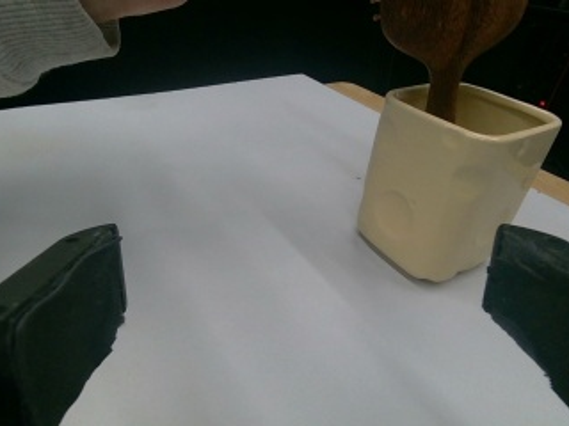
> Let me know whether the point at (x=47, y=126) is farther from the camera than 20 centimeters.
yep
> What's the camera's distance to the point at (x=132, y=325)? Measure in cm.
About 21.9 centimeters from the camera.
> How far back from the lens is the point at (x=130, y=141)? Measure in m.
I'd say 0.402 meters.
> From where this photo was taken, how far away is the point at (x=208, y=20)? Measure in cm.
Close to 74.2 centimeters.
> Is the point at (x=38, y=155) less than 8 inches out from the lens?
nope
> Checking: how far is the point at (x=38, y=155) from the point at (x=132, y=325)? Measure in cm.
Looks like 24.0 centimeters.
